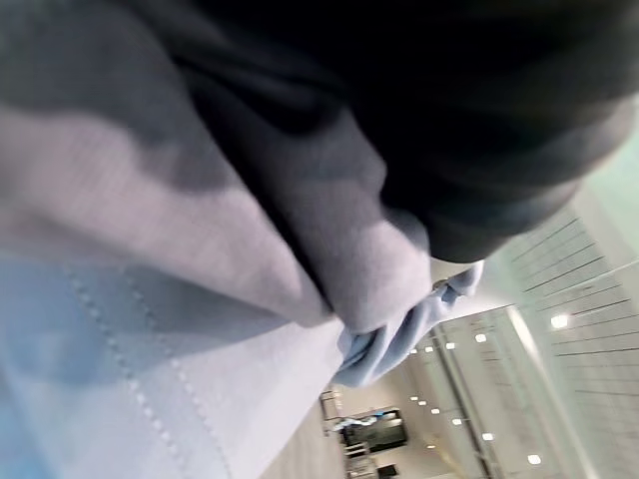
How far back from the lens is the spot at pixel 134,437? It's about 6.2 cm away.
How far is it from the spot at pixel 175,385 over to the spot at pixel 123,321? Around 1.8 cm, point to point.
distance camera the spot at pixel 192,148 5.0 cm from the camera.
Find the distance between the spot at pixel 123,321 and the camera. That's 6.2 cm.
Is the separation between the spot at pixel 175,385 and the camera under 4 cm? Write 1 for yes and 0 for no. 0
